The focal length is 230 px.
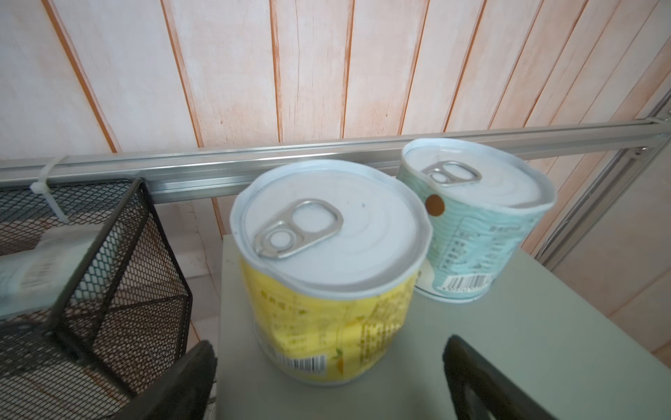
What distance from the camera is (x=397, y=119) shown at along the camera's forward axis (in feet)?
0.896

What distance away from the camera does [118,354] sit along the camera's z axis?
0.394 ft

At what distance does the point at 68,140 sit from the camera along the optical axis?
0.612ft

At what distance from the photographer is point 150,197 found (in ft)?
0.587

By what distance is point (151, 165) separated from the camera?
17.8 centimetres

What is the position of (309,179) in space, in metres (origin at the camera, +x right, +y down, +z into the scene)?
(-0.009, -0.016, 0.109)

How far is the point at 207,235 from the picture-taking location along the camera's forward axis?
273 mm

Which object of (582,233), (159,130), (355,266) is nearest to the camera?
(355,266)

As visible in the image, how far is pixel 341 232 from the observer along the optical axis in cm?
8.5

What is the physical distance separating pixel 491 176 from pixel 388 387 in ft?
0.366

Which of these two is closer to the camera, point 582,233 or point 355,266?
point 355,266

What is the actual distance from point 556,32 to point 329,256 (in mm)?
393

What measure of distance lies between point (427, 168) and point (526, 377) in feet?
0.339

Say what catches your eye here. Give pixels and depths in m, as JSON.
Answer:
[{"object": "yellow can", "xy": [327, 291], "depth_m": 0.066}]

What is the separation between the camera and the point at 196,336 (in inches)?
13.75

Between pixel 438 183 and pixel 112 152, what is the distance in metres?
0.255

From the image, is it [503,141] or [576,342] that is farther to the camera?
[503,141]

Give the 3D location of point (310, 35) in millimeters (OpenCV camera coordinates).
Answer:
(-16, -147, 203)
